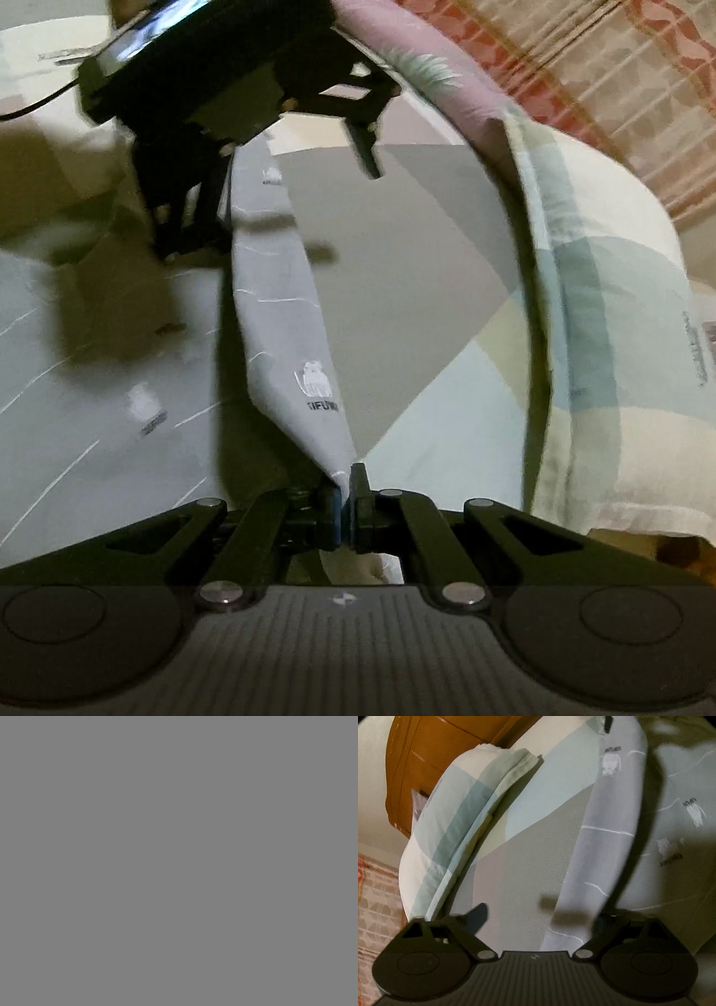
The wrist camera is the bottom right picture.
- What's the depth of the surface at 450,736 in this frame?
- 492 millimeters
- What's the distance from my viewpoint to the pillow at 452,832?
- 326 millimeters
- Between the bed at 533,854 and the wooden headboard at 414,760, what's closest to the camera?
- the bed
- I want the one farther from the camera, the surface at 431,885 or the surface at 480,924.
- the surface at 431,885
